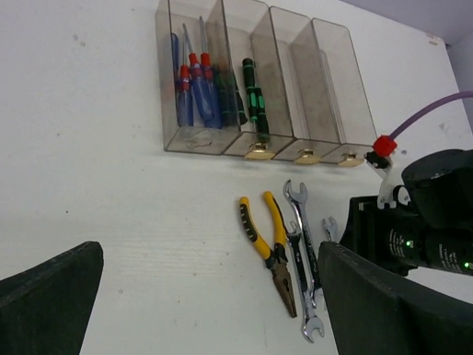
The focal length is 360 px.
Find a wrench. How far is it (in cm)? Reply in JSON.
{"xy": [311, 323], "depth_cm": 45.6}
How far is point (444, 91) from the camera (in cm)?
77.4
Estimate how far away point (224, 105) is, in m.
0.456
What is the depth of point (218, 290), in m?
0.418
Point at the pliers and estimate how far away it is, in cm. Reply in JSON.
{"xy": [274, 258], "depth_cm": 45.1}
